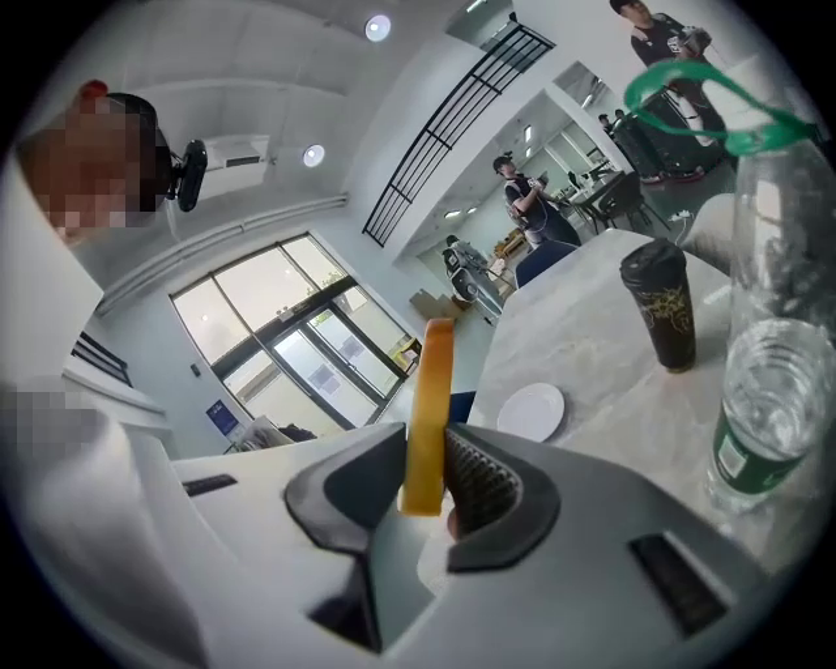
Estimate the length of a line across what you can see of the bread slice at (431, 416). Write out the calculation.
True span ≈ 2.2 cm
Edge pixels: (410, 414), (449, 419)
Apparent span = √((449 − 410)² + (419 − 414)²) = 39 px
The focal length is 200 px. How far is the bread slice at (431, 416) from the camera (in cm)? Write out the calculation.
Distance = focal length × true span ÷ apparent span = 200 × 2.2 ÷ 39 = 11.3 cm
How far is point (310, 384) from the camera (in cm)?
324.7
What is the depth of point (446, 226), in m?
5.686
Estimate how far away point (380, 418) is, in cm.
356.9
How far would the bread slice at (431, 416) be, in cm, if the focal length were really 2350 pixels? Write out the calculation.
Distance = focal length × true span ÷ apparent span = 2350 × 2.2 ÷ 39 = 132.6 cm
